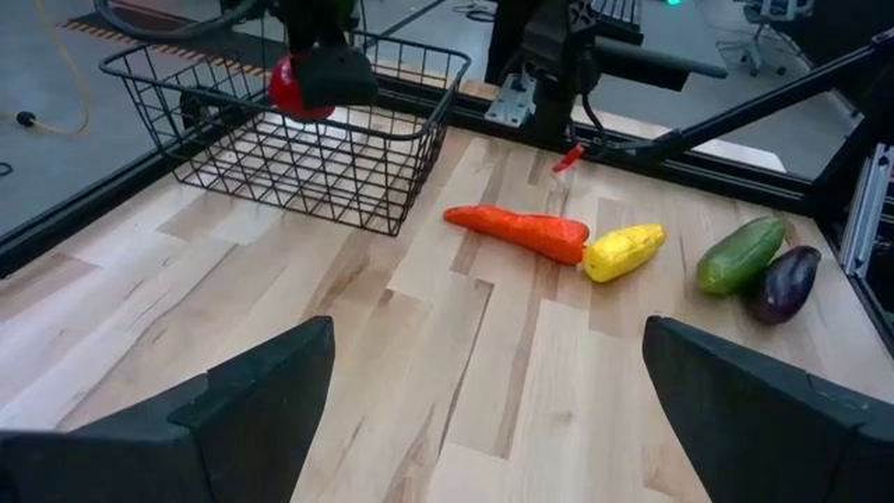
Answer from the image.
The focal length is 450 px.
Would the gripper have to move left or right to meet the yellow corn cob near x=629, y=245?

Right.

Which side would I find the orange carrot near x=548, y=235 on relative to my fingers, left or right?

Right.

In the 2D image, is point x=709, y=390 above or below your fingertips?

Below.

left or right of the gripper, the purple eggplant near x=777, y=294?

Right.

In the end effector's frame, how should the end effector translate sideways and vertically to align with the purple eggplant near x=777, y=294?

28.3 centimeters right, 11.5 centimeters down.

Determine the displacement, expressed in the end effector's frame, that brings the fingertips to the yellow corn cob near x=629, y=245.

15.5 centimeters right, 7.9 centimeters down, 30.4 centimeters forward.

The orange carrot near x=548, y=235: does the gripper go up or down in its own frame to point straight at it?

Down.

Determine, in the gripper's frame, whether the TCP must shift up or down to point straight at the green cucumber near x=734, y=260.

Down.

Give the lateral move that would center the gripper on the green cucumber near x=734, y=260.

25.6 centimeters right.

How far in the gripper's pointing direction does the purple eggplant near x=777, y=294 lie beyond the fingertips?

27.2 centimeters.

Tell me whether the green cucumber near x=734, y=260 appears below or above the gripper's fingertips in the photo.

Above.

